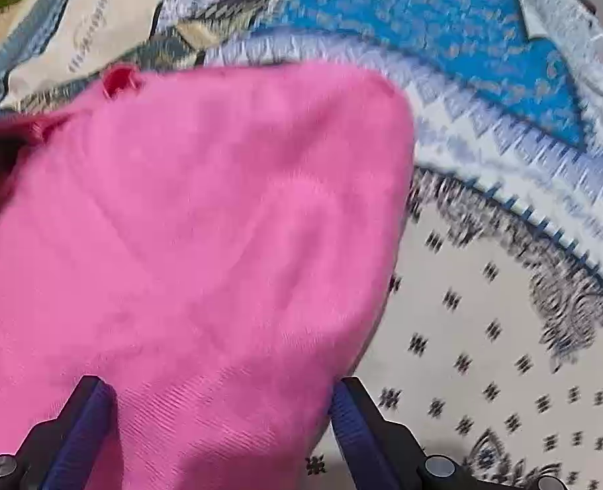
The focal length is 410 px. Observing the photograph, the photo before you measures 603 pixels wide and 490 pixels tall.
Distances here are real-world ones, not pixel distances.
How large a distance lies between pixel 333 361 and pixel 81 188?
0.368 feet

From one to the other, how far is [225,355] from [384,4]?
0.349 metres

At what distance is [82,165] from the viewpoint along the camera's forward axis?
148 millimetres

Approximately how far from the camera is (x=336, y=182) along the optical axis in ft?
0.432

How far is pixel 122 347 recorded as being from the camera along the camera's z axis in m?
0.105

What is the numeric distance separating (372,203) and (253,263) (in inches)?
1.64

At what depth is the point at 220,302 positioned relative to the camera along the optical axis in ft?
0.369

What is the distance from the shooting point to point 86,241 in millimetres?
127

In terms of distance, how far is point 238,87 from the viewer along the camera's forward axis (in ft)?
0.510

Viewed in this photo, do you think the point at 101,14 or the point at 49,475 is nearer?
the point at 49,475

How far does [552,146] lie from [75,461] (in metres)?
0.289

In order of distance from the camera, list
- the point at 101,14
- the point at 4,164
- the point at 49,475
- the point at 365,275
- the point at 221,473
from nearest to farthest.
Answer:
the point at 49,475
the point at 221,473
the point at 365,275
the point at 4,164
the point at 101,14

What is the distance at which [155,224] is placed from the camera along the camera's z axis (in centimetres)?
12.8

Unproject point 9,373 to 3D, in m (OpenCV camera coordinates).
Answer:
(-0.092, 0.040, 0.102)

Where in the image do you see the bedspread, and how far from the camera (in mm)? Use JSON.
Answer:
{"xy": [527, 363], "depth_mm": 139}

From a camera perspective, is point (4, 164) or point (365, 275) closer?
point (365, 275)

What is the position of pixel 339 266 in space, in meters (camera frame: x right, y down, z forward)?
(0.011, 0.006, 0.119)

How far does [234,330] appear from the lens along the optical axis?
0.107 meters
